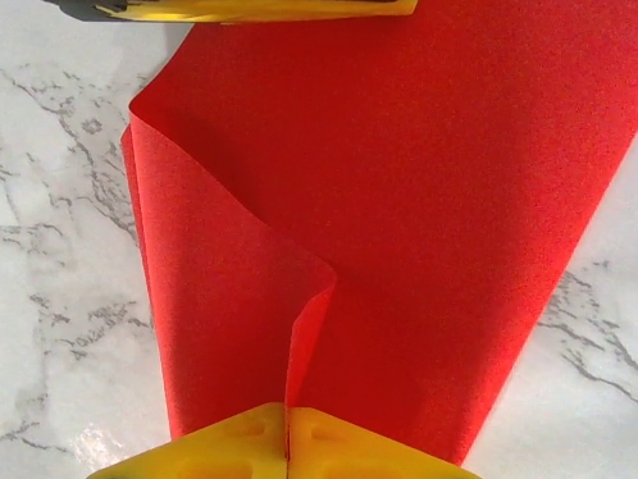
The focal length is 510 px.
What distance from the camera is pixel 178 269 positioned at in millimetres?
105

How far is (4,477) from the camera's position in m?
0.106

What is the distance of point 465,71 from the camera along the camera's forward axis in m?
0.101

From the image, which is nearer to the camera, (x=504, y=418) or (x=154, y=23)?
(x=504, y=418)

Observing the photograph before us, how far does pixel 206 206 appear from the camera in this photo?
0.107 m

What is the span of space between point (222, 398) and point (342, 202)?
0.045m

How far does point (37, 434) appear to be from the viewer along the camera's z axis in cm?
10.7

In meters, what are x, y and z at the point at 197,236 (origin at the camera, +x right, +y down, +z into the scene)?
(-0.026, -0.001, 0.106)

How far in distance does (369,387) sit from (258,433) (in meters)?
0.025

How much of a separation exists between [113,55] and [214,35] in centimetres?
2.9

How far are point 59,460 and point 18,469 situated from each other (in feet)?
0.035

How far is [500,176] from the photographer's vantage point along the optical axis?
9.6 cm

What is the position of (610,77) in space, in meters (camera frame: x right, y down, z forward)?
(0.054, -0.030, 0.096)

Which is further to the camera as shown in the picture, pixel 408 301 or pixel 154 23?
pixel 154 23

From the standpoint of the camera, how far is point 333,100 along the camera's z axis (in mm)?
106

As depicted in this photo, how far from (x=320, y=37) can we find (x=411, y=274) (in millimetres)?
55

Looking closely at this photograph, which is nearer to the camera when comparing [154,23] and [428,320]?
[428,320]

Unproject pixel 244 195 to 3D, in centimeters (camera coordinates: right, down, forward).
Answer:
(-1.6, -0.9, 10.6)

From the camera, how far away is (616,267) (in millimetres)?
92

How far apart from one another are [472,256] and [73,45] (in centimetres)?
11.3

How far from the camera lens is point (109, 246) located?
0.372ft
